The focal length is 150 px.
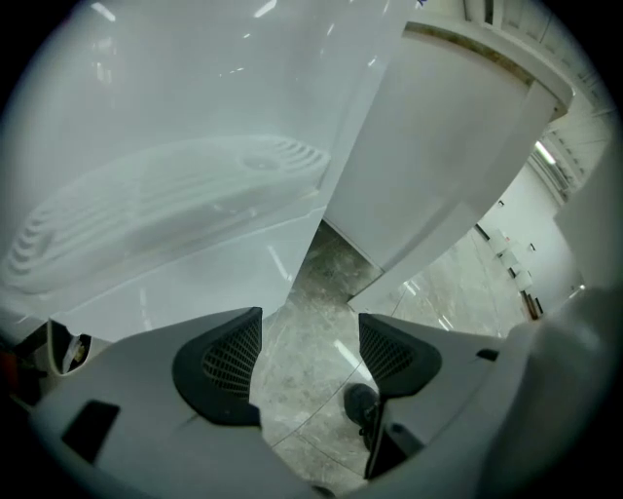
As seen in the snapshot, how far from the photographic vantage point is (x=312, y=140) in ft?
0.322

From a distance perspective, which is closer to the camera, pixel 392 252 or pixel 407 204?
pixel 407 204

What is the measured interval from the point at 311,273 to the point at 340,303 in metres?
0.162

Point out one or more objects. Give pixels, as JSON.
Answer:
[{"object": "long white corridor", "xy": [511, 256]}]

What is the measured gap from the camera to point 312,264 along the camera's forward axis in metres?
0.606

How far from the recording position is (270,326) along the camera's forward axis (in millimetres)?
413

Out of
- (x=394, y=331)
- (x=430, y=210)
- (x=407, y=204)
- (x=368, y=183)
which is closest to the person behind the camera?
(x=394, y=331)

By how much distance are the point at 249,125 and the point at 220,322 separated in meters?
0.113

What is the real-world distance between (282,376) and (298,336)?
12.7 centimetres

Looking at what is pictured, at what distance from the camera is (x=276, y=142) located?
8.6cm

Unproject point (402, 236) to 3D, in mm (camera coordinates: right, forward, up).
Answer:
(219, 326, 25)

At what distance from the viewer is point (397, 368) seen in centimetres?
5.2

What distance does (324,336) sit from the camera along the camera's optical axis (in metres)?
0.437

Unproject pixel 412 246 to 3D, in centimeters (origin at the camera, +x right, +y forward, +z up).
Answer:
(23.9, 31.5, 0.1)

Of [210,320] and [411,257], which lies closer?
[210,320]

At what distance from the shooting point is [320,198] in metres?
0.150

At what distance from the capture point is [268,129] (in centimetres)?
8.0

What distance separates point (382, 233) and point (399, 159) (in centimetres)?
18.4
